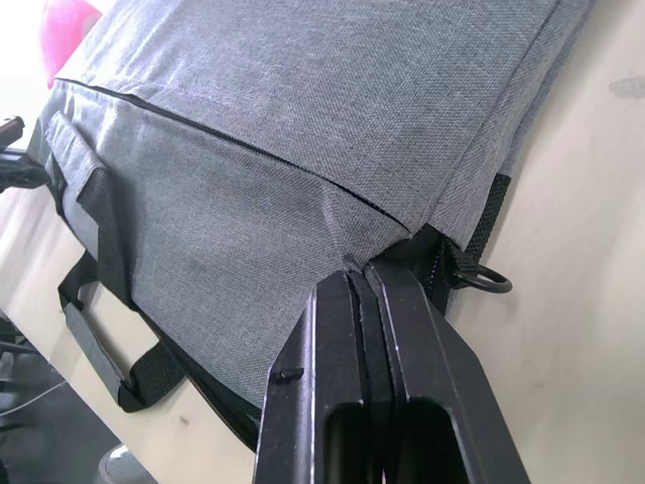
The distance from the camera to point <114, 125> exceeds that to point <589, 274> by 0.084 meters.
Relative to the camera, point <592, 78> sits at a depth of 0.124 meters.
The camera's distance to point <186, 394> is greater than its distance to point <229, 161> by 0.067 meters.
